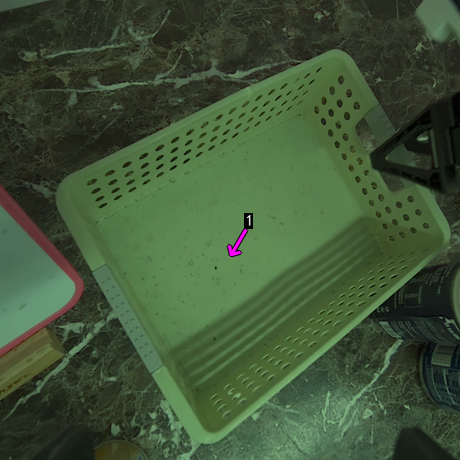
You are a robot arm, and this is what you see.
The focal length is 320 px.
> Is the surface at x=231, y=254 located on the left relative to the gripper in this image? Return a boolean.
true
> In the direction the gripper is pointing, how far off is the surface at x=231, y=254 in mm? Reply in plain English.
About 244 millimeters along the axis.
